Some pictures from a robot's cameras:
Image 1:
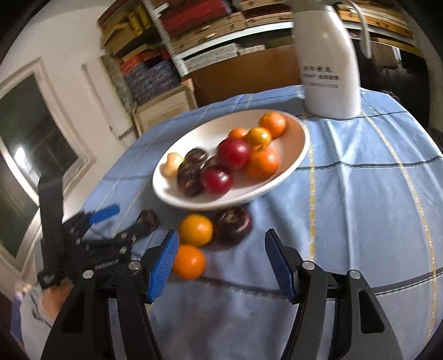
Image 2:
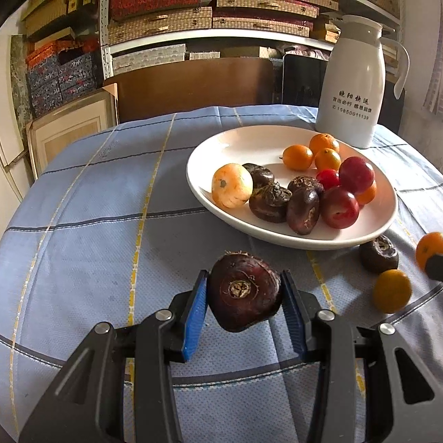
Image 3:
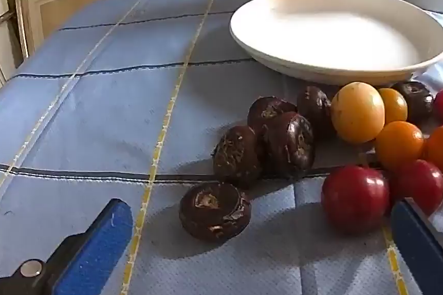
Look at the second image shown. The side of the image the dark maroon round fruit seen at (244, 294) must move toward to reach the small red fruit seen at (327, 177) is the right.
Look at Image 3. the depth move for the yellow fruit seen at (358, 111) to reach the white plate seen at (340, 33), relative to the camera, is farther
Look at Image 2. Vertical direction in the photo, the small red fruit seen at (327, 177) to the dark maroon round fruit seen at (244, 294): down.
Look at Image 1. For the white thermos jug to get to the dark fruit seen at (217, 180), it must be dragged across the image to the left.
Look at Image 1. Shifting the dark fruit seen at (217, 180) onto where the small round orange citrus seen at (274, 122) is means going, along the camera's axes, 3.5 inches right, 3.9 inches up and 2.1 inches forward.
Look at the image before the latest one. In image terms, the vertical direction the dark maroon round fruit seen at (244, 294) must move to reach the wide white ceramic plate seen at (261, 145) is up.
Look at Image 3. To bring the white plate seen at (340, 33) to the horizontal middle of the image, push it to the left.
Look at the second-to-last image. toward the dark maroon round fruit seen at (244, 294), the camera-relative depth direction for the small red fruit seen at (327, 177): closer
